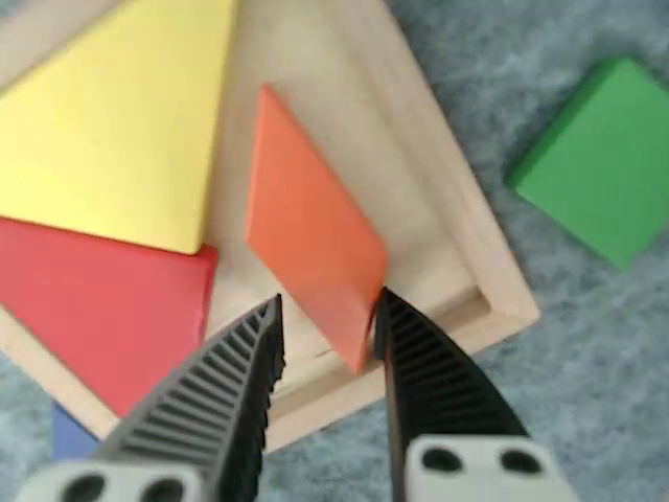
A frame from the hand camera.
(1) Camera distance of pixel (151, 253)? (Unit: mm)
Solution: 110 millimeters
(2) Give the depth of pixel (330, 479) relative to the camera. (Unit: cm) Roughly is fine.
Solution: 15 centimeters
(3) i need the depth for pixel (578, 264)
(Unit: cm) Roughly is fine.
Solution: 12 centimeters
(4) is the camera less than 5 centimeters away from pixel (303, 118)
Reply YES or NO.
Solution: NO
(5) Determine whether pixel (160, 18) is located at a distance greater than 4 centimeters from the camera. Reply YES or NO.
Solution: YES
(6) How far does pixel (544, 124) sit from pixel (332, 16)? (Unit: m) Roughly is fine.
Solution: 0.05 meters
